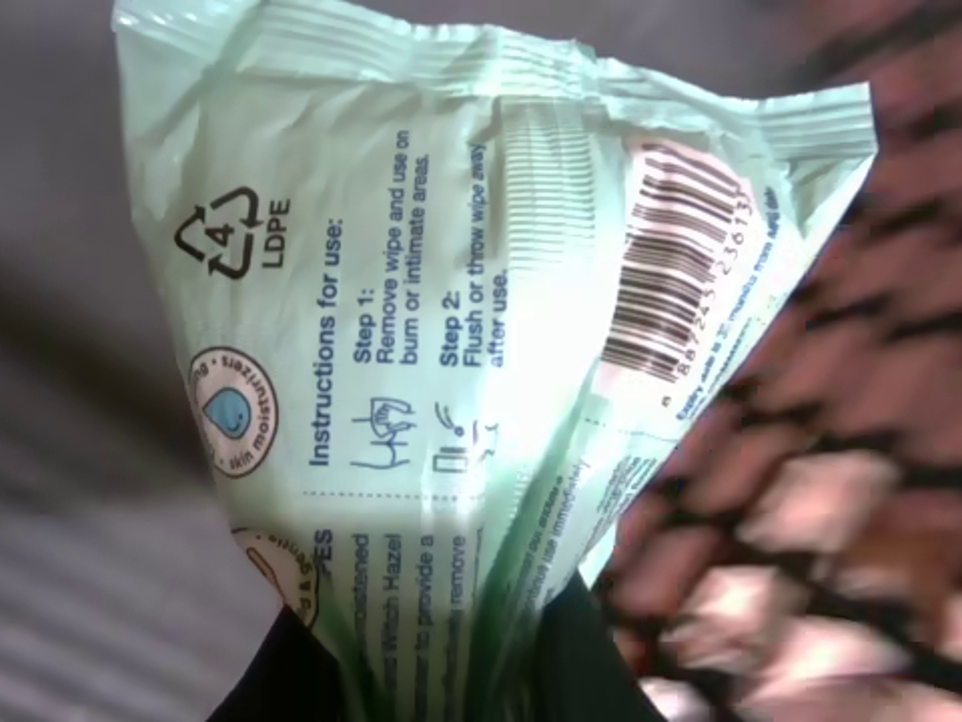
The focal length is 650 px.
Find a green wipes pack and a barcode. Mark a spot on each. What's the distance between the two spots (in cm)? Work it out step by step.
Green wipes pack: at (486, 233), depth ~ 7.9 cm
Barcode: at (690, 189), depth ~ 8.6 cm
Gap in the image plane ~ 2.9 cm
Depth gap = 8.6 - 7.9 = 0.7 cm
Straight-line distance = sqrt(gap in the image plane**2 + depth gap**2) = sqrt(2.9**2 + 0.7**2) = 3.0 cm
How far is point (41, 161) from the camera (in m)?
0.16
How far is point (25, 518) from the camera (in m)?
0.18
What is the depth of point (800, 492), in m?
0.16
